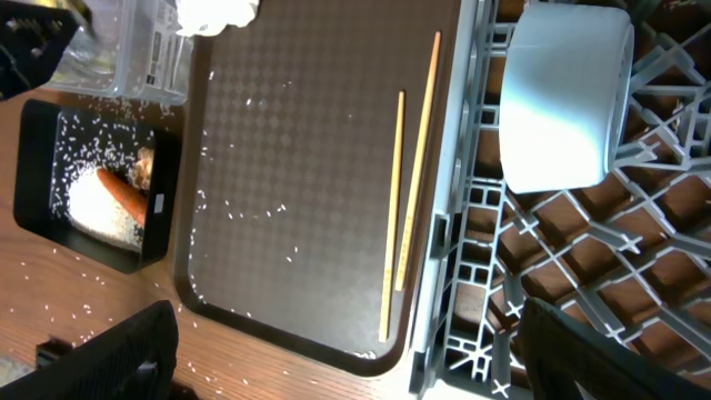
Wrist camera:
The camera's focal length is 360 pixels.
- How far away from the viewer does the chopstick seen at 423,133 sit? Reply in plain English.
- The camera is 0.329 meters from the chopstick seen at 423,133.
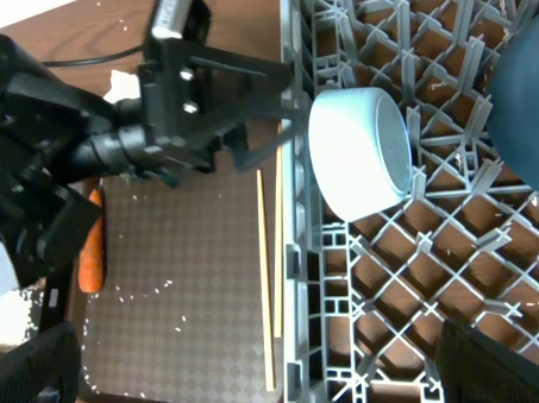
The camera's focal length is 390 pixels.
- How far away from the viewer does the white bowl seen at 359,152 sit? Reply in plain English.
- The camera is 0.288 meters from the white bowl seen at 359,152.
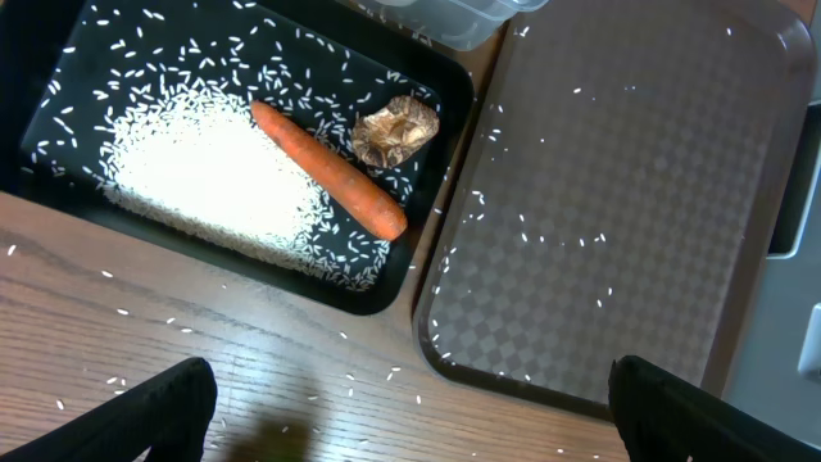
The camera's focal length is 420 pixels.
- How far away from the viewer does the black tray seen at 46,26 sit? Reply in plain English.
- The camera is 0.256 meters from the black tray seen at 46,26.
